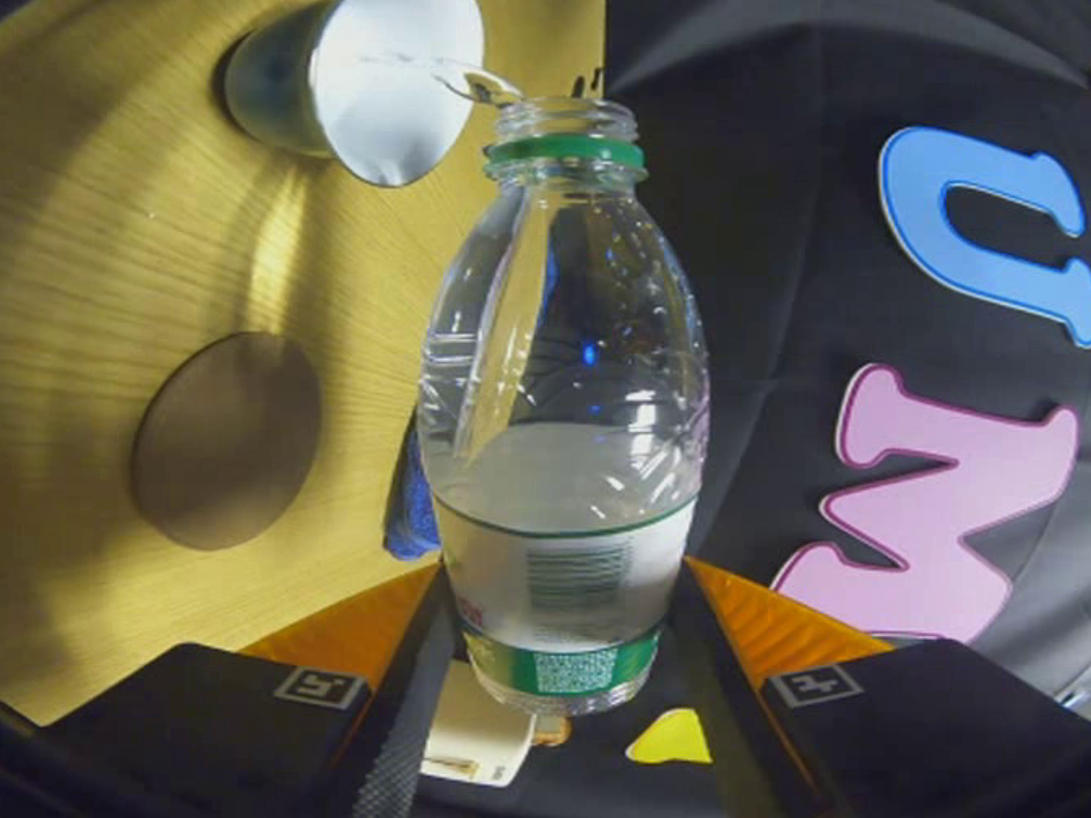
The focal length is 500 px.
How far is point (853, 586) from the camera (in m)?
0.385
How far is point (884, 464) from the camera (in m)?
0.394
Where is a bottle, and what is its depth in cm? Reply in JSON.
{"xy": [564, 401], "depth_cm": 9.2}
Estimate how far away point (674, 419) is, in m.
0.098
